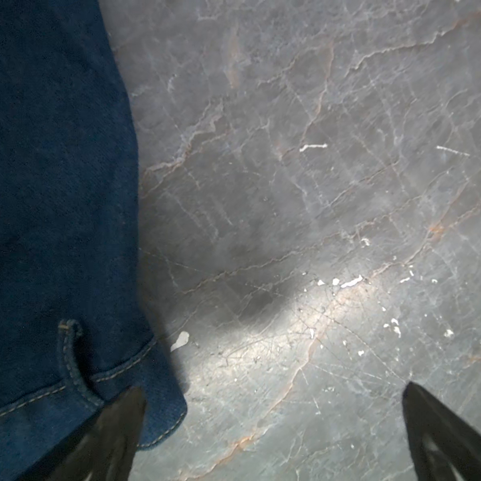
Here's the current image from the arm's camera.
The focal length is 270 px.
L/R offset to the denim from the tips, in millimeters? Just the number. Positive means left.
105

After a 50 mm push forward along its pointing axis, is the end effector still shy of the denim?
no

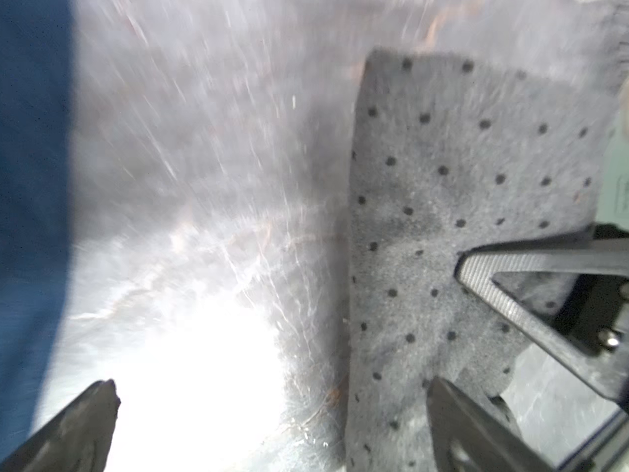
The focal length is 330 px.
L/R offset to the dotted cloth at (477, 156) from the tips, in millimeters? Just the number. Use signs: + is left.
-88

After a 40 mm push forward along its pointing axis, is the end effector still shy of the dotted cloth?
yes

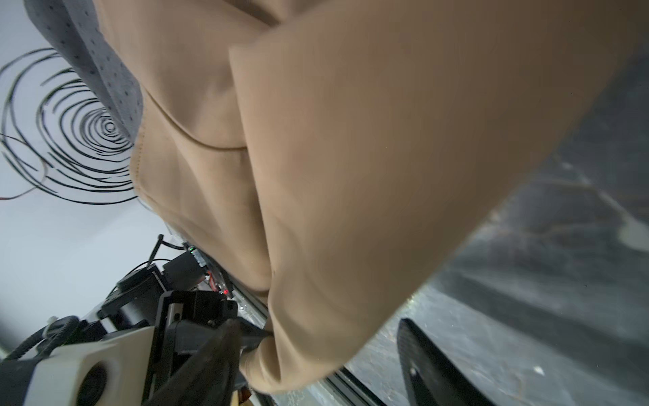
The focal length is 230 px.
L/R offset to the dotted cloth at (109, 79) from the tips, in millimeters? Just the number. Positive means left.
228

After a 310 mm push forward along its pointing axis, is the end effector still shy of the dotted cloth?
no

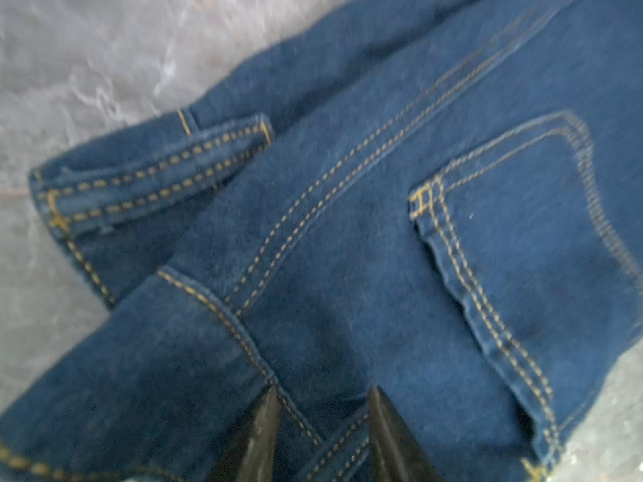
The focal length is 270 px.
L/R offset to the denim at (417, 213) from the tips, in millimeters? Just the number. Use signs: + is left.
-39

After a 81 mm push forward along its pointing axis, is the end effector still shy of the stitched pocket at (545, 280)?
no

